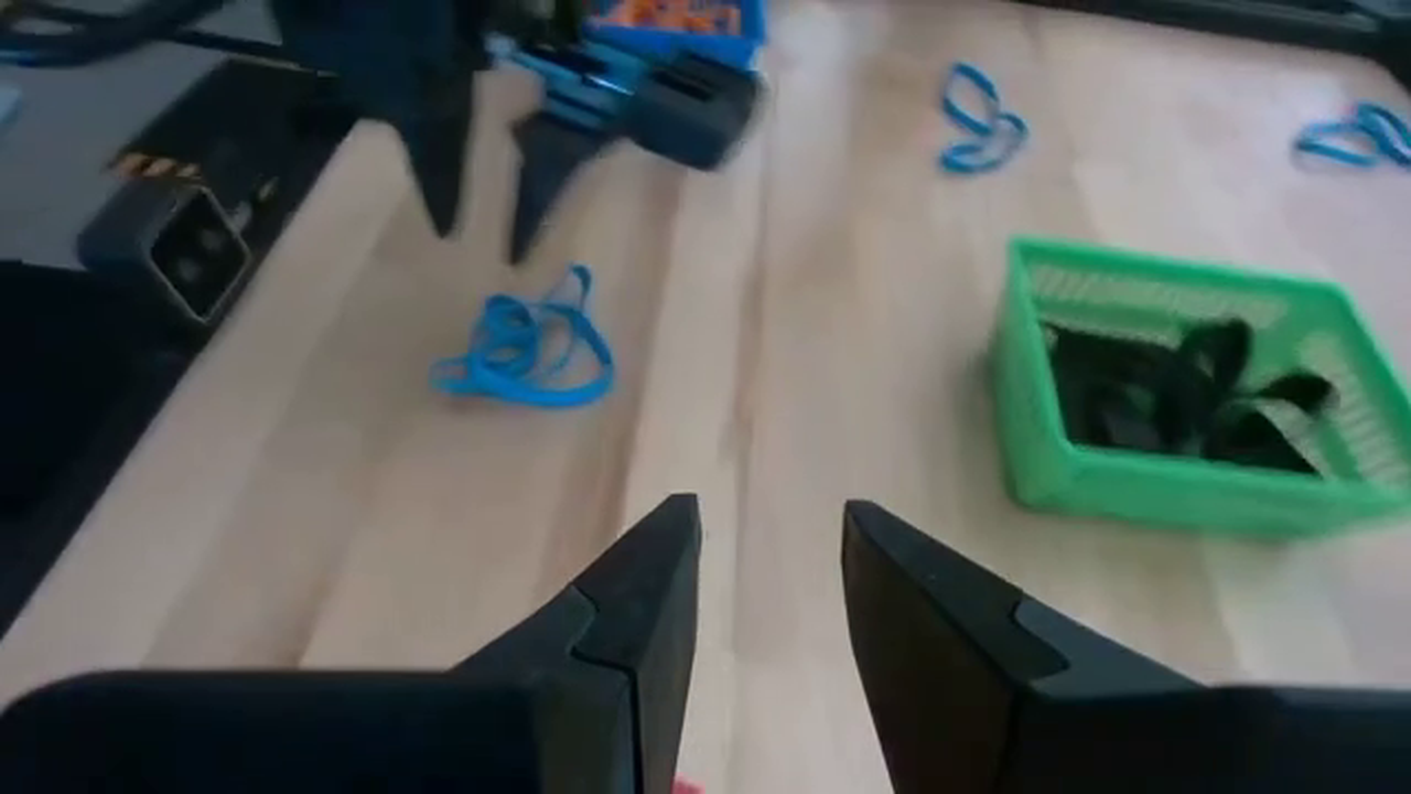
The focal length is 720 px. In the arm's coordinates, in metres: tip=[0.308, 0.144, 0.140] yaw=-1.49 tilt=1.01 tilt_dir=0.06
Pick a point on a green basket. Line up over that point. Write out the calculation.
Green basket: at (1090, 287)
Where the gripper would land: (726, 742)
Error right in the picture ≈ 0.161 m
Error up in the picture ≈ 0.182 m
Picture right, in the arm's axes = (cos(yaw), sin(yaw)) = (cos(-1.49), sin(-1.49)) = (0.081, -0.997)
Picture up, in the arm's axes = (-sin(yaw), cos(yaw)) = (0.997, 0.081)
Move = error right × picture right + error up × picture up = 0.161 × (0.081, -0.997) + 0.182 × (0.997, 0.081) = (0.194, -0.146) m
Target = tip + move = (0.308, 0.144) + (0.194, -0.146) = (0.502, -0.002) m
Distance to move = √(0.194² + (-0.146)²) = 0.243 m
Lined up before moving (within 0.02 m)? 0.243 ≥ 0.02, so no
